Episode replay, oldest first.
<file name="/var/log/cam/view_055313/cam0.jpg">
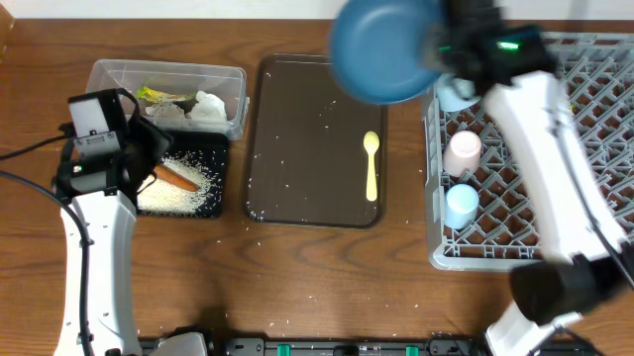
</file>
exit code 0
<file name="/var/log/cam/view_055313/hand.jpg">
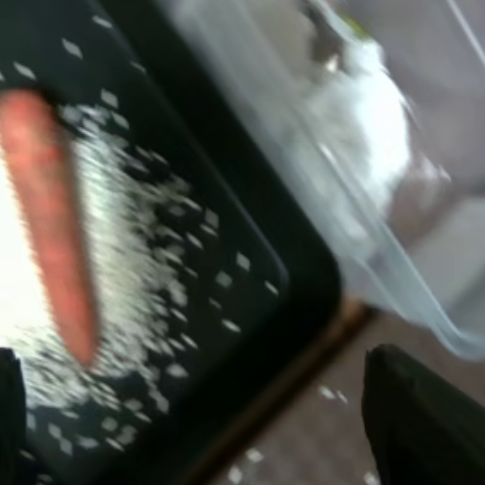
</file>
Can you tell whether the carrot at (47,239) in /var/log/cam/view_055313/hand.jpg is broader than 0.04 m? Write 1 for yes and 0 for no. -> 0
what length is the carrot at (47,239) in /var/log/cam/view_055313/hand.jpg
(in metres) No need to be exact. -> approximately 0.13 m
